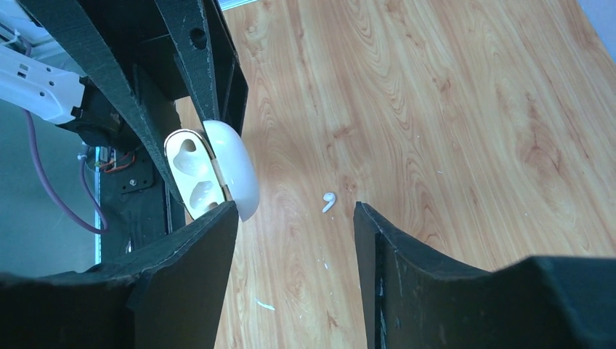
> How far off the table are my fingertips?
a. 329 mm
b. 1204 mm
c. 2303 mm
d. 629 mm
a
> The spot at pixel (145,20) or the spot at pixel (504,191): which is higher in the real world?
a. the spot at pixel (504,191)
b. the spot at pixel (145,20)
b
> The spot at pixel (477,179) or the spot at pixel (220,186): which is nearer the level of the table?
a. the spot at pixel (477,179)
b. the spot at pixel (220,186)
a
